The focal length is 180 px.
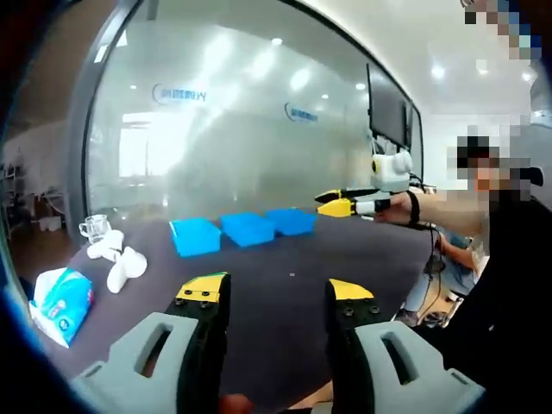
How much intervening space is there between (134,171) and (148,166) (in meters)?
0.062

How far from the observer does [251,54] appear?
0.687m

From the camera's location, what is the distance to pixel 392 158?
0.971 ft

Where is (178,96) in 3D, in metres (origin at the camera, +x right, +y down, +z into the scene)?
(-0.411, -0.426, 0.565)

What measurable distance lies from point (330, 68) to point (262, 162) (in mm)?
865

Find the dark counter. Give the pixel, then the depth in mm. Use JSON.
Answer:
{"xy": [285, 259], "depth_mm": 443}

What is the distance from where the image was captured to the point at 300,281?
34.0 cm

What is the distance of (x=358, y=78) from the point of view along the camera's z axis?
1.167m

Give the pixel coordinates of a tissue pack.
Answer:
(60, 300)

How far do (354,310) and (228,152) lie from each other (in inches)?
29.75

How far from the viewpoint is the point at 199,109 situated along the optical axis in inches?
24.70

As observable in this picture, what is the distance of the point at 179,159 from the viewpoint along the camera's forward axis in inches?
24.58

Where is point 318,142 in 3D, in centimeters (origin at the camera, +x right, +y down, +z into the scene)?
(21.7, -34.1, 100.5)

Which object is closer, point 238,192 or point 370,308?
point 370,308

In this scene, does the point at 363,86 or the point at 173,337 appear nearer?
the point at 173,337

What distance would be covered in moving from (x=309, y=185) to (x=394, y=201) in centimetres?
72.3

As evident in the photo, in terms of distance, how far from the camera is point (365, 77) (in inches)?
48.15

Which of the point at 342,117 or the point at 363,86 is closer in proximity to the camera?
the point at 342,117

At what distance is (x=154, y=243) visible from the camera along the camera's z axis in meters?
0.474
